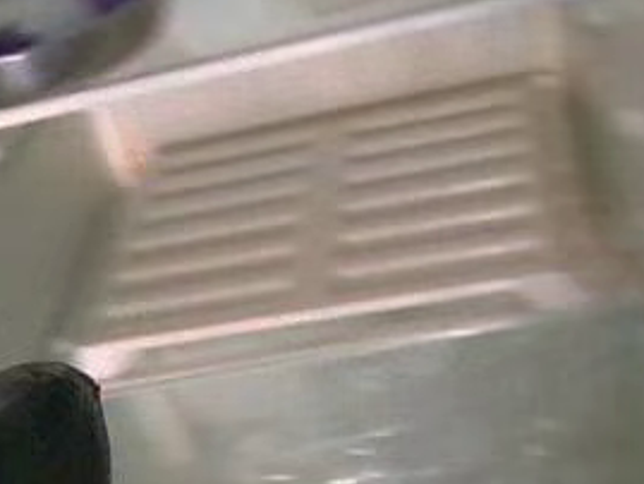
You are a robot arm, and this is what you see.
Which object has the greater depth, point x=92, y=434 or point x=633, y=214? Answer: It's point x=633, y=214.
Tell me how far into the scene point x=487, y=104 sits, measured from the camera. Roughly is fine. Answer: It's roughly 681 millimeters from the lens.
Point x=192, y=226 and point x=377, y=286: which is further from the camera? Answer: Point x=192, y=226 is farther.
